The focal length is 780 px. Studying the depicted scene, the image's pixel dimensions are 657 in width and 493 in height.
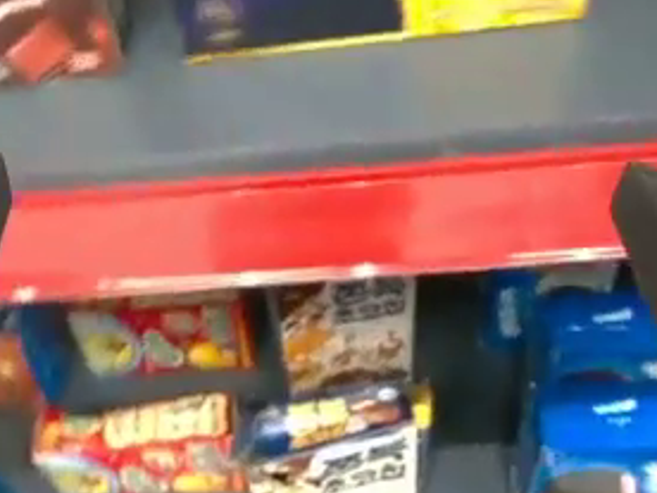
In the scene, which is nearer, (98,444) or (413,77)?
(413,77)

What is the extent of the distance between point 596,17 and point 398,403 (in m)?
0.253

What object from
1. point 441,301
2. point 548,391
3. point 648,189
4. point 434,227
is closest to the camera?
point 648,189

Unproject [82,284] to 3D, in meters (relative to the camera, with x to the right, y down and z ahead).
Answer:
(-0.091, 0.014, 0.283)

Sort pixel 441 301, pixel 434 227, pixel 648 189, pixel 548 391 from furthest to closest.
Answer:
1. pixel 441 301
2. pixel 548 391
3. pixel 434 227
4. pixel 648 189

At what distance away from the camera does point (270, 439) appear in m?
0.475

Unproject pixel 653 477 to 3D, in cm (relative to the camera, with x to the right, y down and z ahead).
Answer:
(20.3, 14.5, 52.2)

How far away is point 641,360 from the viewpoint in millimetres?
541

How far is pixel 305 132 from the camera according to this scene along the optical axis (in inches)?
11.16

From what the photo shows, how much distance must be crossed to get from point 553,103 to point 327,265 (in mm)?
100

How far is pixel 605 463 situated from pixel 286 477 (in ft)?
0.650

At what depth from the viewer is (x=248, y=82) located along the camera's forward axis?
303 millimetres

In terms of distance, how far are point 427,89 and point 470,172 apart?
4.1 cm

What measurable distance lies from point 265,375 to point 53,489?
187 mm

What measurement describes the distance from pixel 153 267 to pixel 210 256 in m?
0.022

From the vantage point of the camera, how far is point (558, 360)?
54.5cm

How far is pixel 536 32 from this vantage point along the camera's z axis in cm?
32.0

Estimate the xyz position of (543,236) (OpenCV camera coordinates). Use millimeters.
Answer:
(75, -4, 285)

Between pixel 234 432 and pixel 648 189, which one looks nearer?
pixel 648 189

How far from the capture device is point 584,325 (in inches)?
22.04

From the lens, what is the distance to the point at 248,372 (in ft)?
2.078

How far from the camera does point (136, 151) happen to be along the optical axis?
0.280 metres
